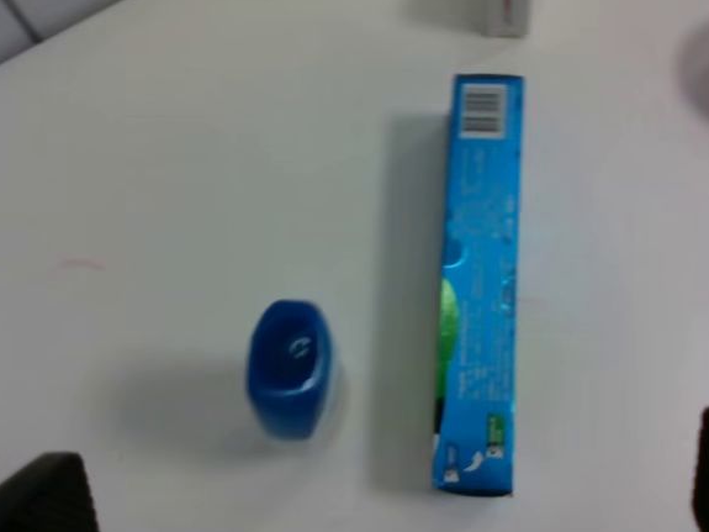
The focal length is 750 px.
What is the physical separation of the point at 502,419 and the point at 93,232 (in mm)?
295

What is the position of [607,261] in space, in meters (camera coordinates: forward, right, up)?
(0.482, 0.163, 0.003)

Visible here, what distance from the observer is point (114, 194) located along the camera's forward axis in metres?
0.52

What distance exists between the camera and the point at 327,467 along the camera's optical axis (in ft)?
1.50

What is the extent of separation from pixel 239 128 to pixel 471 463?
277mm

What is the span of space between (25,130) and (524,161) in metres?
0.35

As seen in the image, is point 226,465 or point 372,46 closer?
point 226,465

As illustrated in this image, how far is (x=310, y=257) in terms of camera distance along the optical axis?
49.4cm

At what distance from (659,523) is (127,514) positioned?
315 mm

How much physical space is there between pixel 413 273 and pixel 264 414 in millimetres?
206

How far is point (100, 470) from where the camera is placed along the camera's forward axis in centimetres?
46.2

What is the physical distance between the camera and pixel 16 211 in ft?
1.69

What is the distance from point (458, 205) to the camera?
43.7cm

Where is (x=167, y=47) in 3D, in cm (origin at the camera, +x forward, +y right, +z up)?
(54.6, -13.4, 15.6)

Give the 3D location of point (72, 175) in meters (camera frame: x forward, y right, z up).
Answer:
(0.520, -0.193, 0.061)

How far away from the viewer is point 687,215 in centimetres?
48.8

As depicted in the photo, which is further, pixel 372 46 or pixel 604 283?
pixel 372 46

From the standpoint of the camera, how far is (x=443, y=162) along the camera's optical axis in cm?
50.9

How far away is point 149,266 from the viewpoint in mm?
499

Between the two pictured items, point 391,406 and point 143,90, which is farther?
point 143,90

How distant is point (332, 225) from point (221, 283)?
3.25 inches
